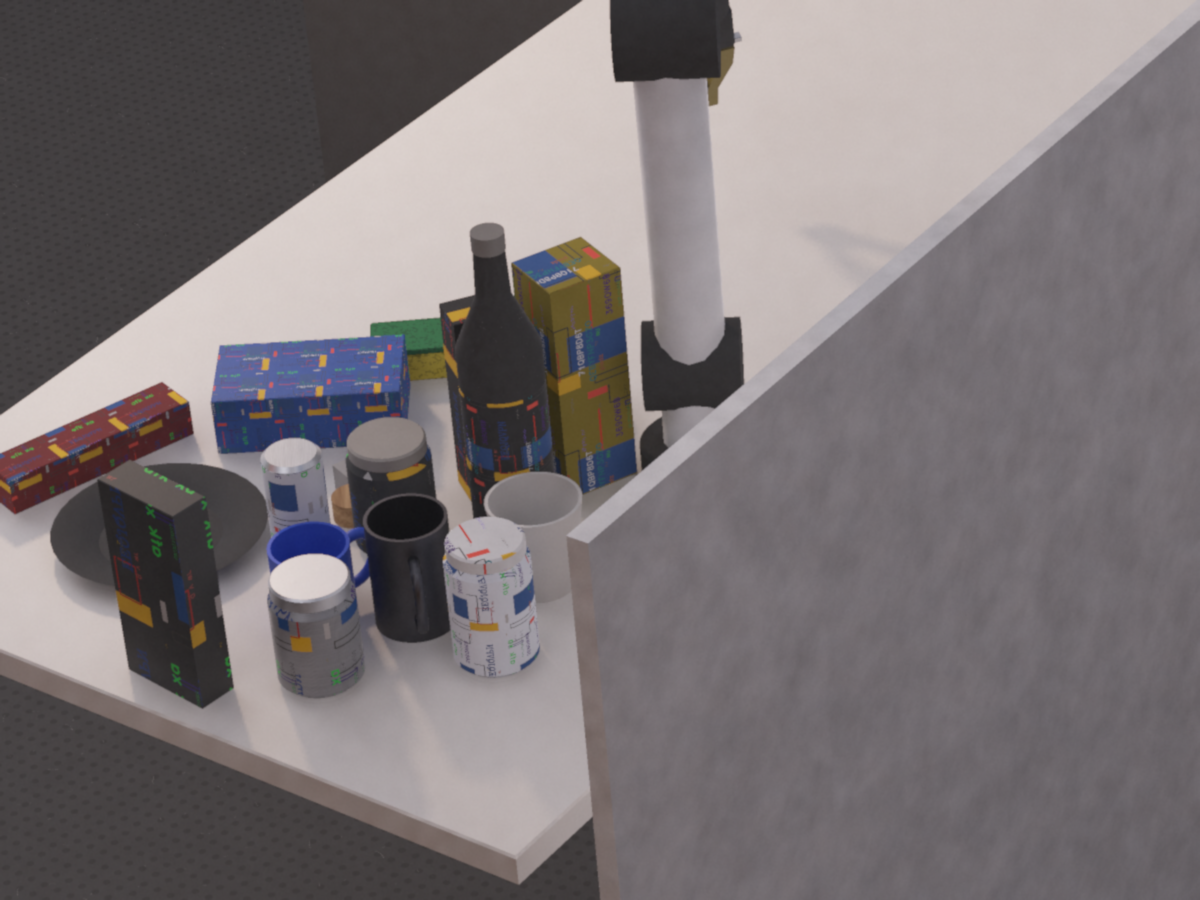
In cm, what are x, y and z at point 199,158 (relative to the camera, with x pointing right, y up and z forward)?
(-55.7, 40.5, 592.8)

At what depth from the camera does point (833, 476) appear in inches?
134.89

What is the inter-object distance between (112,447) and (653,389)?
51.8cm

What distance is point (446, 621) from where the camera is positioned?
365.6cm

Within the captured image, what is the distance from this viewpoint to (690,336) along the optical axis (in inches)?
146.56

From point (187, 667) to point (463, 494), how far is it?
0.369 metres

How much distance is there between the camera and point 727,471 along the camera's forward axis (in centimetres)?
328.4

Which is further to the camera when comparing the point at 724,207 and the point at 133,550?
the point at 724,207

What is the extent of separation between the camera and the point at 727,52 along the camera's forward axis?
13.633ft

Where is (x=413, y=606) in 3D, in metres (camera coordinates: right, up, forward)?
(-0.159, -0.133, 3.632)

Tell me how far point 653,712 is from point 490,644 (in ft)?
1.038

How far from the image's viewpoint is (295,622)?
11.641 feet

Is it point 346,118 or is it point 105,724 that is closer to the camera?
point 105,724

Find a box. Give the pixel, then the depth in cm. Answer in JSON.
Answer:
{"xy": [306, 390], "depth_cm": 389.4}

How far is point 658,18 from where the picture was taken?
11.521 feet

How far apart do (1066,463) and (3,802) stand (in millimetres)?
1494

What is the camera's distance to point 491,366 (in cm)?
366.1

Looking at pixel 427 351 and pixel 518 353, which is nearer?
pixel 518 353
